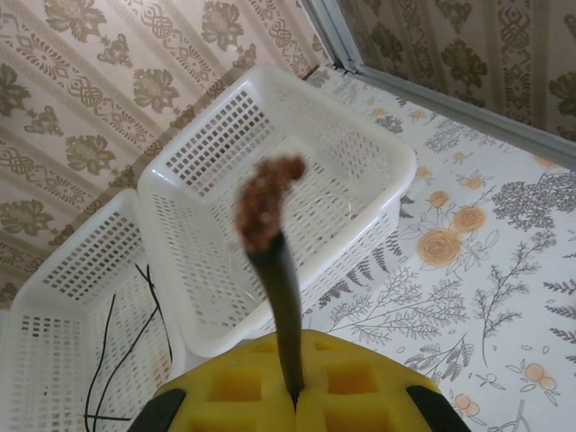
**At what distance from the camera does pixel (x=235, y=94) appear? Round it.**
52 centimetres

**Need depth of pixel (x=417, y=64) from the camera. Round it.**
51 centimetres

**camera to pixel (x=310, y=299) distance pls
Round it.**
37 centimetres

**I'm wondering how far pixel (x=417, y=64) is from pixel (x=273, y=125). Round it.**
23 centimetres

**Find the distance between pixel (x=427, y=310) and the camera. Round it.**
33 centimetres

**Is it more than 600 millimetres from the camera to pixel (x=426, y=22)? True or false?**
false

